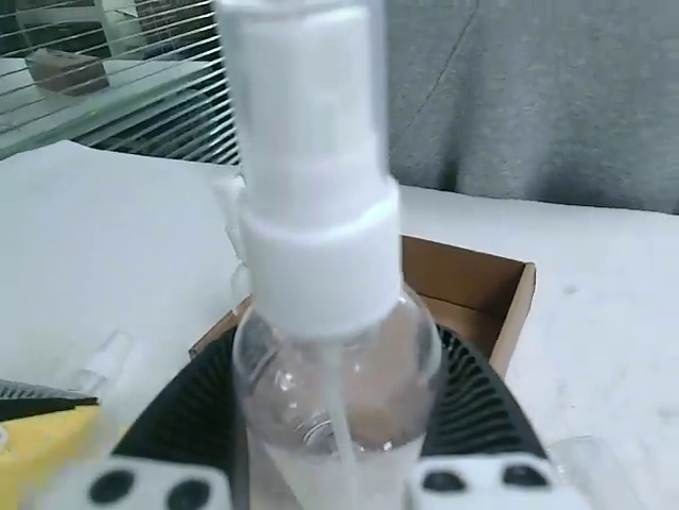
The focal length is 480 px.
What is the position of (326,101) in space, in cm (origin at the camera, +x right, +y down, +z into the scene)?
(-0.4, -2.3, 7.2)

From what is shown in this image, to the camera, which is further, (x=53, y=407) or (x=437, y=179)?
(x=437, y=179)

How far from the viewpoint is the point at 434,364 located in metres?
0.106

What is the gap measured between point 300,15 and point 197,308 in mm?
311

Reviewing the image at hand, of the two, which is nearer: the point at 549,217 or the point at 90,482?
the point at 90,482

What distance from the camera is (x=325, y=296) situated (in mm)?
88

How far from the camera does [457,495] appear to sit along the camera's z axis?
0.073 meters

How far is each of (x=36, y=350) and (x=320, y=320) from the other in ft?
1.046

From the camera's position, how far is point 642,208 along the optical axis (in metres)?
0.419

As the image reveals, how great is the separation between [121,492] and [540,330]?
29.3cm

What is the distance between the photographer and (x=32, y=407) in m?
0.197

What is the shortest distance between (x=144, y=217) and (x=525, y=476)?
1.453 ft

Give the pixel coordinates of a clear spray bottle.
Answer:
[340,360]

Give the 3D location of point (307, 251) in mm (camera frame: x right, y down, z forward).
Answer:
(-7, -1, 83)

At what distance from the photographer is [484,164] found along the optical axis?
1.448 ft

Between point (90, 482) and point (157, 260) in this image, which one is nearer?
point (90, 482)

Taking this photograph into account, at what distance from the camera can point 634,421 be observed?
0.262 m

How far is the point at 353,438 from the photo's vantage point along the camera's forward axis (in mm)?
100
